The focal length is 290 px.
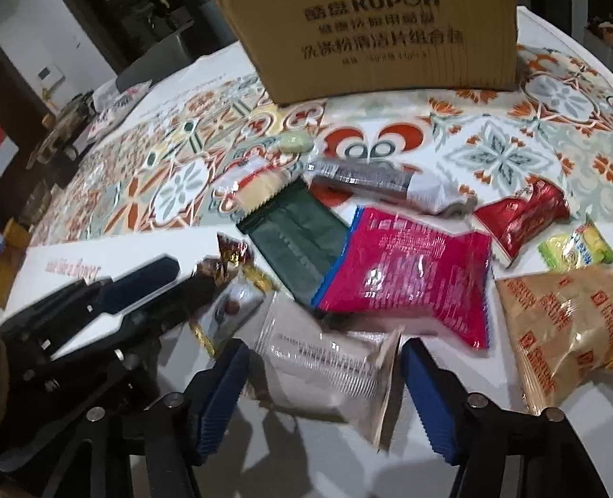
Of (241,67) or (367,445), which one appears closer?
(367,445)

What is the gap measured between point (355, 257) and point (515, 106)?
19.4 cm

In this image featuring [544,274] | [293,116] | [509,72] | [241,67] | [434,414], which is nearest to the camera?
[434,414]

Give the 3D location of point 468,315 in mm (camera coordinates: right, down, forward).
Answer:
(64, 26, 100)

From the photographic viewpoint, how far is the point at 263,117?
27.2 centimetres

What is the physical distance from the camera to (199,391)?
3.03 inches

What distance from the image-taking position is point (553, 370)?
6.5 cm

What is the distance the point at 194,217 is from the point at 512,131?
256 mm

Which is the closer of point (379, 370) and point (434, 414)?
point (434, 414)

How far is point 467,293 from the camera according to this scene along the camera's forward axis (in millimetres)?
102

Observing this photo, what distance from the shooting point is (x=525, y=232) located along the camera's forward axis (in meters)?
0.11

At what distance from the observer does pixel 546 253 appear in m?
0.11

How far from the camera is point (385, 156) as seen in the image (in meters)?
0.18

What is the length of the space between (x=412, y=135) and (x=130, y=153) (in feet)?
1.47

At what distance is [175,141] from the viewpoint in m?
0.34

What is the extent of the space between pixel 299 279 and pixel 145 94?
883 mm

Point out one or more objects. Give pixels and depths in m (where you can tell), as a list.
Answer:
- dark green packet [292,237]: 0.159 m
- magenta packet [410,270]: 0.109 m
- white packet [321,364]: 0.101 m
- red packet [527,214]: 0.109 m
- tan biscuit packet [583,336]

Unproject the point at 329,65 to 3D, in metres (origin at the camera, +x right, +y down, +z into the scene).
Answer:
(0.017, -0.160, 0.214)
